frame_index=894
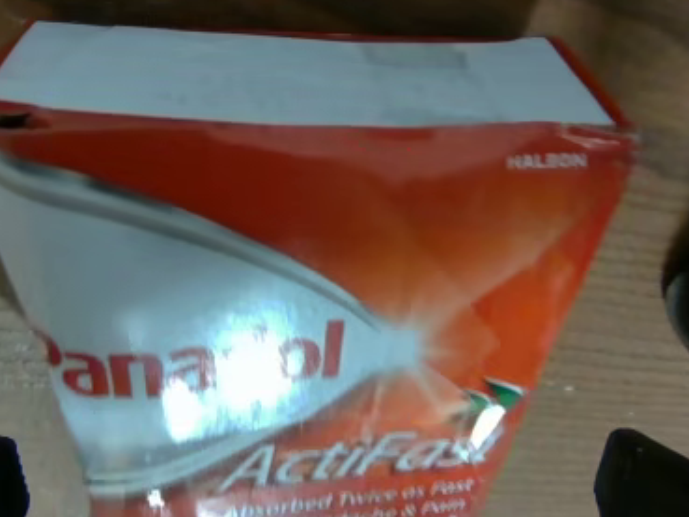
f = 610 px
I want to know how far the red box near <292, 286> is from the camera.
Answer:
The camera is 6.5 cm from the red box near <292, 286>.
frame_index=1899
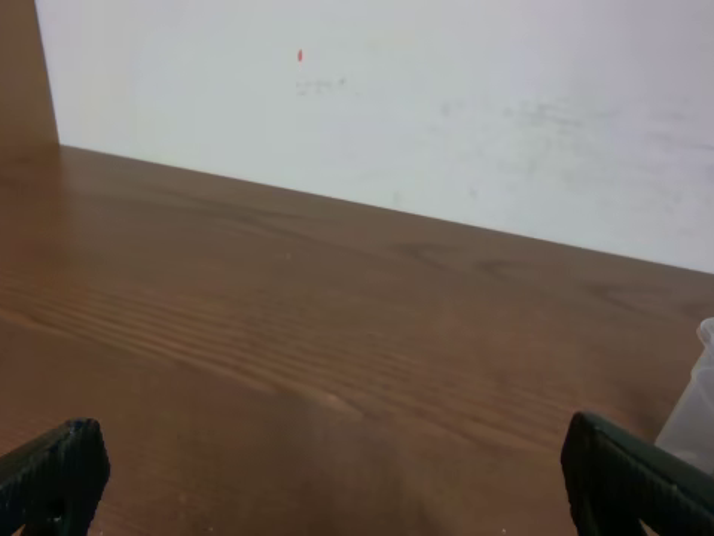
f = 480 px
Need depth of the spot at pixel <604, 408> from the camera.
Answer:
The depth is 36.8 cm.
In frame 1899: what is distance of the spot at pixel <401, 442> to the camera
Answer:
Its depth is about 31.1 cm.
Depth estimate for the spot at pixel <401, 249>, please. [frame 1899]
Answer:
54.1 cm.
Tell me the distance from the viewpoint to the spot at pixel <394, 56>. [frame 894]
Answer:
Approximately 7.5 cm.
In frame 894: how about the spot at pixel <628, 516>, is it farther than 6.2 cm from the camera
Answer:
Yes.
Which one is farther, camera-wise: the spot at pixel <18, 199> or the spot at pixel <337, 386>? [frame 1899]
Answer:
I think the spot at pixel <18, 199>.
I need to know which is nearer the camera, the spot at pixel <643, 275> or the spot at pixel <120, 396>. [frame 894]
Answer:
The spot at pixel <120, 396> is nearer the lens.
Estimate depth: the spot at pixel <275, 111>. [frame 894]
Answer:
The depth is 6.1 cm.
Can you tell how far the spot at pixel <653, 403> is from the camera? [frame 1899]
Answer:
That's 38.0 cm.
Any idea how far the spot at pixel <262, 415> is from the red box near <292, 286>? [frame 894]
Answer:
Around 1.9 cm, point to point.
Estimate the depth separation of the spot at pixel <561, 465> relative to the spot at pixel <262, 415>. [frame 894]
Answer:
About 9.2 cm.
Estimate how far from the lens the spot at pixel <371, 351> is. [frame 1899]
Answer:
Depth: 38.3 cm.
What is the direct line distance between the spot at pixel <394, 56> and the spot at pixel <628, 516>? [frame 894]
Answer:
My estimate is 7.3 cm.
